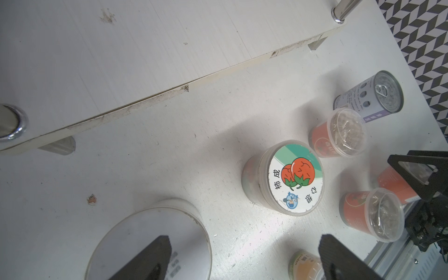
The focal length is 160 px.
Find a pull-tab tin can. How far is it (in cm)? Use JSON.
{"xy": [374, 98], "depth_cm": 26.8}
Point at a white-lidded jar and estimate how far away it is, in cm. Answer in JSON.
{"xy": [282, 176], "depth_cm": 17.8}
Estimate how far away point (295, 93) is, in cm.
31.6
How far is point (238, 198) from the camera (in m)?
0.246
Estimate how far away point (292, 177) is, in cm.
18.2
